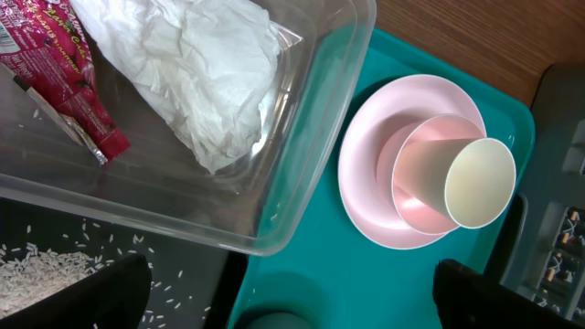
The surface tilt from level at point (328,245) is 1 deg.
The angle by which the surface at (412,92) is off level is 21 deg.
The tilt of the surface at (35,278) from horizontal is 4 deg.
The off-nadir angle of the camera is 19 deg.
